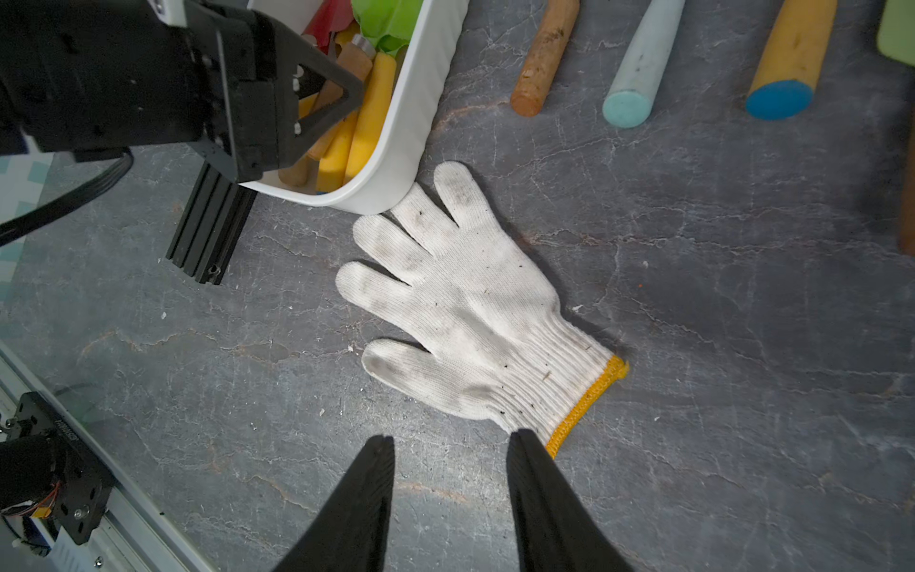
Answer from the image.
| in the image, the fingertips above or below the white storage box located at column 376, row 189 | below |
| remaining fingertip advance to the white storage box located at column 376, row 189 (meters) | 0.159 |
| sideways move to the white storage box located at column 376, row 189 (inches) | left: 2.1 |
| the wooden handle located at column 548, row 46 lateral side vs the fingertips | right |
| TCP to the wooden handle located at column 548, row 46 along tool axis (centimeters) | 18.8 |
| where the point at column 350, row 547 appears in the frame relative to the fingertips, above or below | below |
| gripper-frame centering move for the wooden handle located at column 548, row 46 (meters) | right: 0.062, up: 0.120 |
